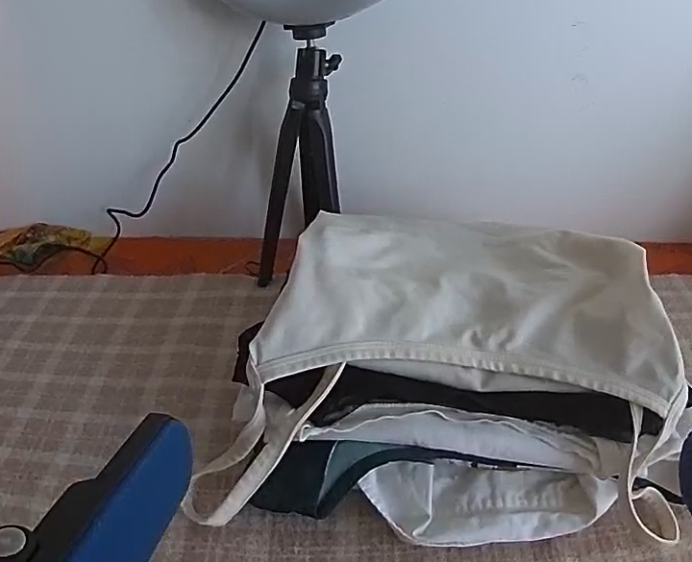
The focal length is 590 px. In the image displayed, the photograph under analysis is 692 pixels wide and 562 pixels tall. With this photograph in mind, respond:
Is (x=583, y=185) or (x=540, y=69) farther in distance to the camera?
(x=583, y=185)

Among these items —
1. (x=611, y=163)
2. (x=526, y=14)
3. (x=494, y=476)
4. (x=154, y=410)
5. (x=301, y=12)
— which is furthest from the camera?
(x=611, y=163)

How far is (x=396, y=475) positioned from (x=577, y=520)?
10.4 cm

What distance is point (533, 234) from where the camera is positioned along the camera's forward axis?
39.0 cm

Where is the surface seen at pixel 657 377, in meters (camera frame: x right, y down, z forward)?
(0.171, 0.056, 0.292)

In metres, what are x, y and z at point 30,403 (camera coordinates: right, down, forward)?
(-0.237, 0.092, 0.390)

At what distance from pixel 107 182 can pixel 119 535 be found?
55.5 cm

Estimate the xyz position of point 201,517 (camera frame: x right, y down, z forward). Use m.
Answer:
(-0.085, 0.133, 0.311)

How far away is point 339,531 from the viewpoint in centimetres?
30.9

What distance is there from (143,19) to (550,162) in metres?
0.429

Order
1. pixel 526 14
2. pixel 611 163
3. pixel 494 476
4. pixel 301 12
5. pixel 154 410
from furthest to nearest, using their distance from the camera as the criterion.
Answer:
pixel 611 163 > pixel 526 14 > pixel 301 12 > pixel 154 410 > pixel 494 476

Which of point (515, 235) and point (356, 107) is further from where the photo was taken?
point (356, 107)

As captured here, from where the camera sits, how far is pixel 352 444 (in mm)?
312

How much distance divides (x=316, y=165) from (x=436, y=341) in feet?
0.707

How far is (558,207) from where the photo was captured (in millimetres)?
602

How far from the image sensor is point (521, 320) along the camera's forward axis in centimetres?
33.5

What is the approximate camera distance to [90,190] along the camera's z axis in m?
0.583

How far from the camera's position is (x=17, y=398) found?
0.393 m

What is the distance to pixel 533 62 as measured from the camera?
20.40 inches

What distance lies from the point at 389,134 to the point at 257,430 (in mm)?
341

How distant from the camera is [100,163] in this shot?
567 mm

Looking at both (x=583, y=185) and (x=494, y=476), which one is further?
(x=583, y=185)

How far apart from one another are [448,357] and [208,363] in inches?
7.66
